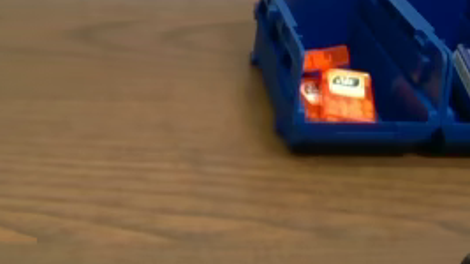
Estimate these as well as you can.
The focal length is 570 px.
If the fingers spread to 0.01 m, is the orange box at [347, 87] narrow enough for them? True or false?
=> false
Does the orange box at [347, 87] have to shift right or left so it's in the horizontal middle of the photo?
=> left
